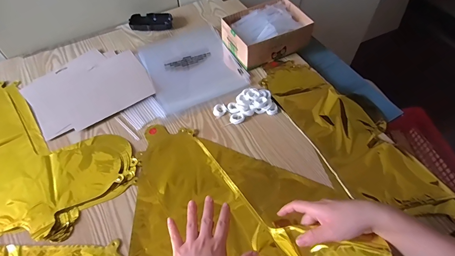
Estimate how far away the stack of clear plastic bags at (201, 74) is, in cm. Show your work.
Edge pixels: (164, 111), (248, 80)
Actual span ~ 21.1 cm
Span in the image = sqrt((248 - 164)**2 + (111 - 80)**2) = 90 px
Focal length ~ 280 px
Depth = focal length * actual span / span in the image = 280 * 21.1 / 90 = 65.6 cm
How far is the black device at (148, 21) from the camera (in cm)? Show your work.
Edge pixels: (129, 21), (172, 21)
Actual span ~ 11.4 cm
Span in the image = 172 - 129 = 43 px
Depth = focal length * actual span / span in the image = 280 * 11.4 / 43 = 74.2 cm
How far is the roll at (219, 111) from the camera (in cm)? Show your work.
Edge pixels: (213, 114), (225, 106)
Actual span ~ 3.0 cm
Span in the image = sqrt((225 - 213)**2 + (114 - 106)**2) = 14 px
Depth = focal length * actual span / span in the image = 280 * 3.0 / 14 = 60.0 cm
